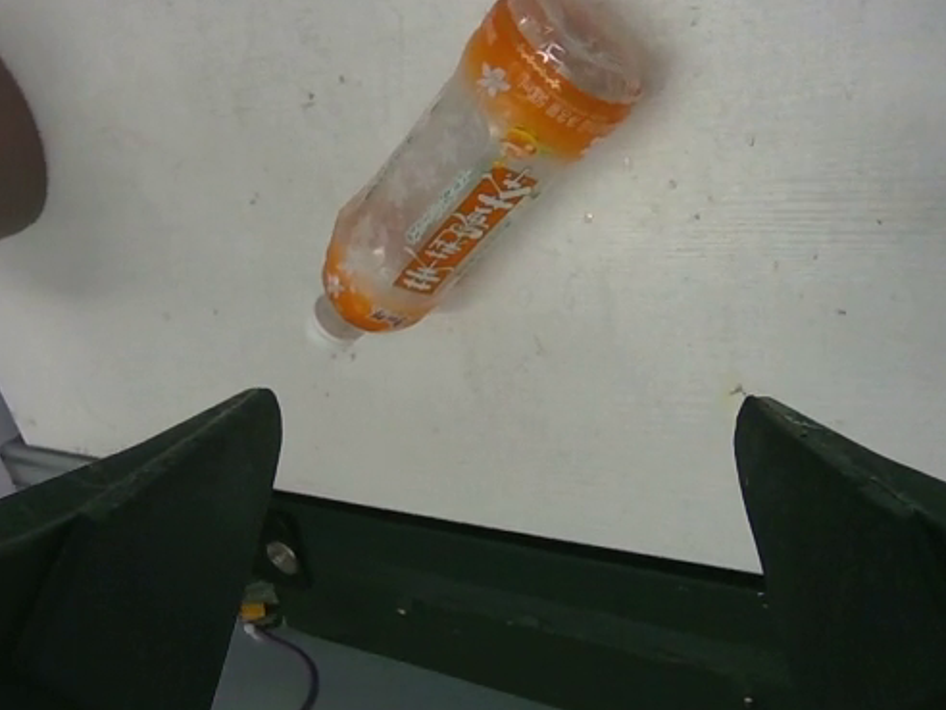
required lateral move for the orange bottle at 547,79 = right
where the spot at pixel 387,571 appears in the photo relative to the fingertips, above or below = below
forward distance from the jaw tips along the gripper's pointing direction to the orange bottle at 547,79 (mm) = 152
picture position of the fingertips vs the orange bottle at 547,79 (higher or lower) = lower
